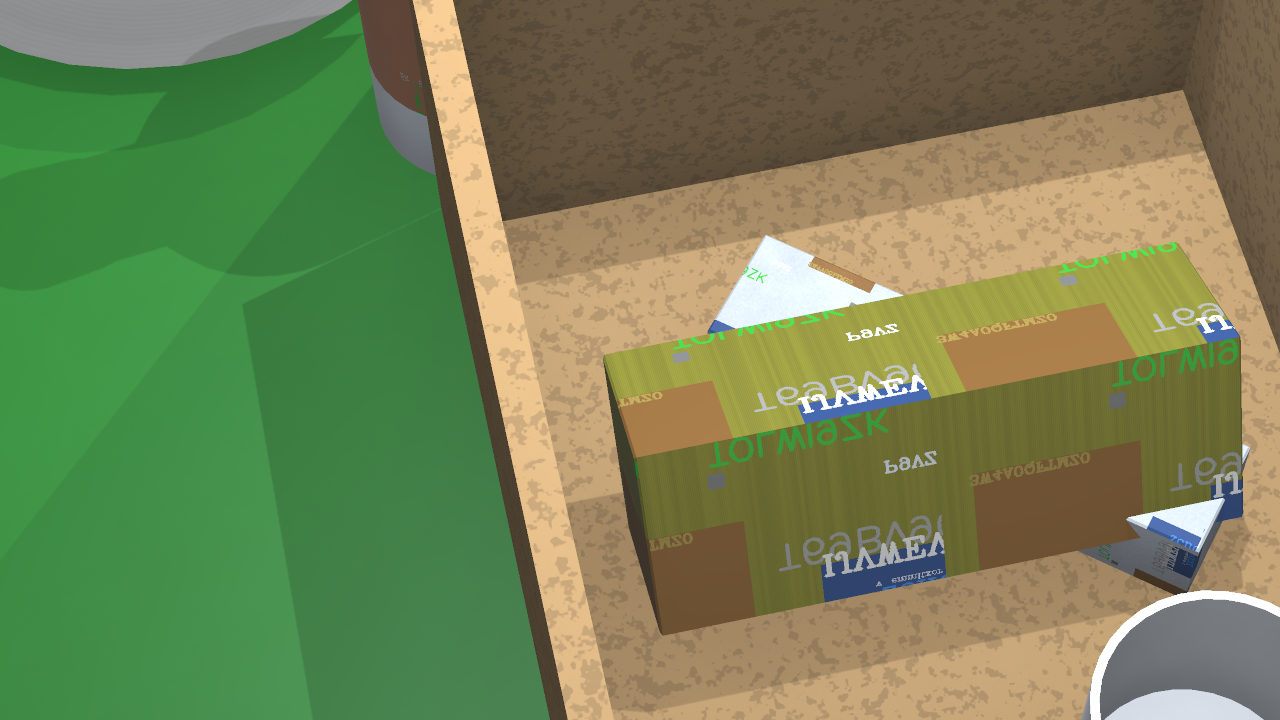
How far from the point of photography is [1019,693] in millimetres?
1023

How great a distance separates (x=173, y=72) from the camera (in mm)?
1164

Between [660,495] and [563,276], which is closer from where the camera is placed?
[660,495]

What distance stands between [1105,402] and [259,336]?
319 millimetres

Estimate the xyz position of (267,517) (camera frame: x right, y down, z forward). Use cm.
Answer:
(-13.3, 5.6, 106.7)

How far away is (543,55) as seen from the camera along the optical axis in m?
1.037

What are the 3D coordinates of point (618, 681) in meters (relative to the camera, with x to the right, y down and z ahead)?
(-0.007, 0.111, 1.029)

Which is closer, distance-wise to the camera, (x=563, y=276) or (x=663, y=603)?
(x=663, y=603)

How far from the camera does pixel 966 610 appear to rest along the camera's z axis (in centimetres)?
103.9

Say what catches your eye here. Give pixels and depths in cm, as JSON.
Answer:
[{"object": "box", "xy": [924, 435], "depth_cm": 98.0}]

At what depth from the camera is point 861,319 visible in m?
1.018

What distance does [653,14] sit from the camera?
3.378 ft

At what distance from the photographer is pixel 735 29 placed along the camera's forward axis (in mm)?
1048

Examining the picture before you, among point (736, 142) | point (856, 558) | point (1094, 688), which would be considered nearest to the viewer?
point (1094, 688)

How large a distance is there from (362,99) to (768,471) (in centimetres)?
27.1

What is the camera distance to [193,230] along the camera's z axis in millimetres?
1128

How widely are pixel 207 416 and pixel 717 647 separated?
20.8cm

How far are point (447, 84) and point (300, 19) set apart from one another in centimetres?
22.1
